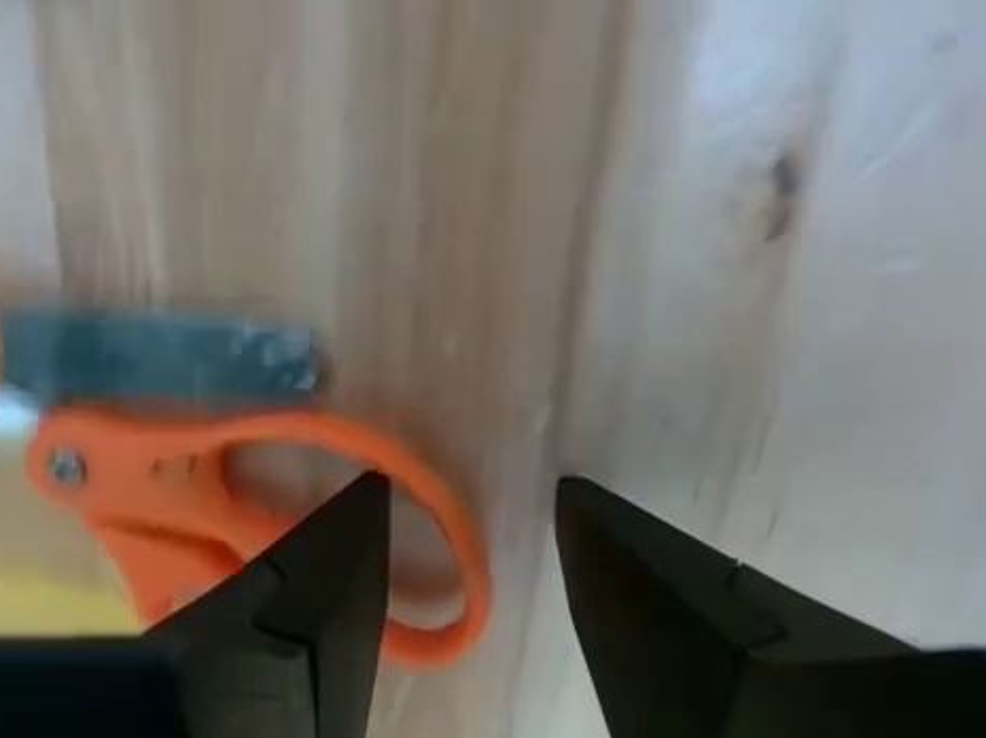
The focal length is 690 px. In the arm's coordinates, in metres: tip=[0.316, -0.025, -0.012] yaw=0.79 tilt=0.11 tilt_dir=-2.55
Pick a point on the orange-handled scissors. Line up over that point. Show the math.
Orange-handled scissors: pixel (253, 476)
Spot straight below the gripper: (480, 495)
Error right in the image ~ -0.037 m
Error up in the image ~ 0.002 m
Image right, in the arm's axes = (cos(yaw), sin(yaw)) = (cos(0.79), sin(0.79)) = (0.704, 0.710)
Image up, in the arm's axes = (-sin(yaw), cos(yaw)) = (-0.710, 0.704)
Move = error right * image right + error up * image up = -0.037 * (0.704, 0.710) + 0.002 * (-0.710, 0.704) = (-0.027, -0.025) m
Goal = tip + move = (0.316, -0.025) + (-0.027, -0.025) = (0.289, -0.050) m
Distance to move = sqrt((-0.027)**2 + (-0.025)**2) = 0.037 m
Lined up before the move (within 0.02 m)? 0.037 >= 0.02, so no
